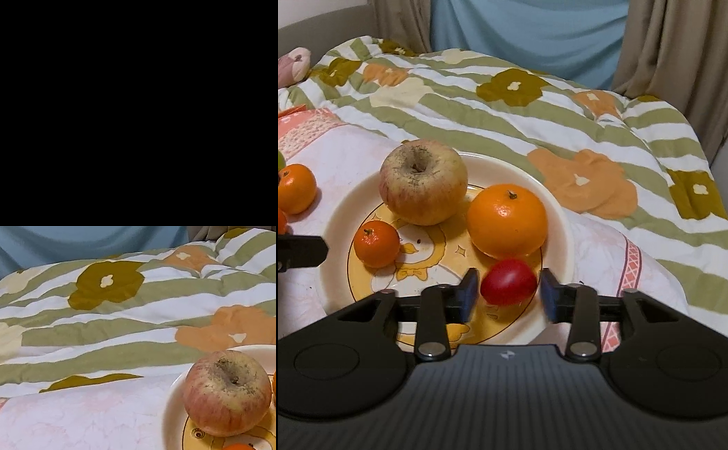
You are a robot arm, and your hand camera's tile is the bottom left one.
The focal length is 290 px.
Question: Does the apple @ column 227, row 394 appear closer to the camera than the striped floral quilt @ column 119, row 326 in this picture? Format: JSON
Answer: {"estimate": true}

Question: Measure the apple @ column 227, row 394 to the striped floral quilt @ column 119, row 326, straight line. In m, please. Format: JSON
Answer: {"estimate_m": 0.570}

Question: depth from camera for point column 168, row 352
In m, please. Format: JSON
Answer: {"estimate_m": 0.633}

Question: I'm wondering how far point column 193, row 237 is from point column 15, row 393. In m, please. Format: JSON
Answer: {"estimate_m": 0.999}

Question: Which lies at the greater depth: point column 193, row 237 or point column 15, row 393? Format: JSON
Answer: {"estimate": "point column 193, row 237"}

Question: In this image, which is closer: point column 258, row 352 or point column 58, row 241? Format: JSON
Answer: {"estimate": "point column 258, row 352"}

